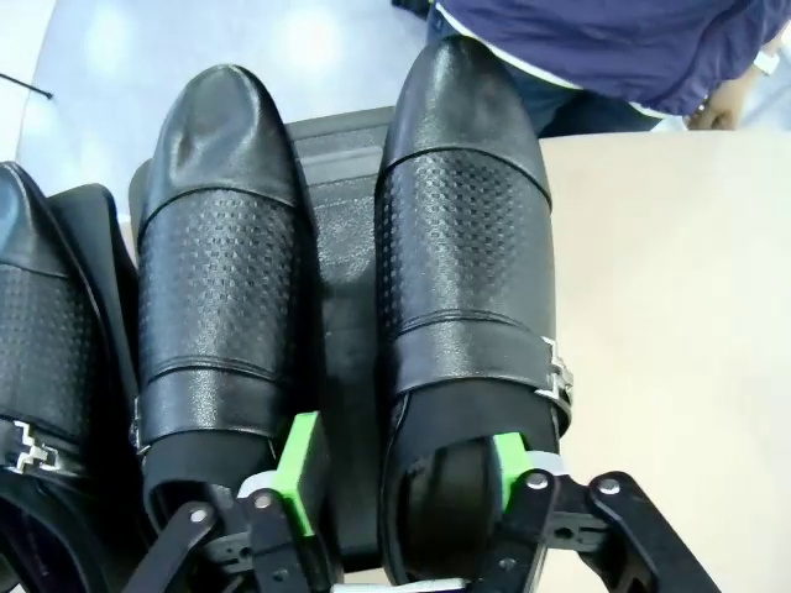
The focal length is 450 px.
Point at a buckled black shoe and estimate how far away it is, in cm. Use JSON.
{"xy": [465, 272], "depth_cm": 14.7}
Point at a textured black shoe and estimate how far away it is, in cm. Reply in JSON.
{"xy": [226, 241], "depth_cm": 15.5}
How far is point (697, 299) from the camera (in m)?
0.332
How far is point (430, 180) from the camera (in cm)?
15.7
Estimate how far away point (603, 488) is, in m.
0.091
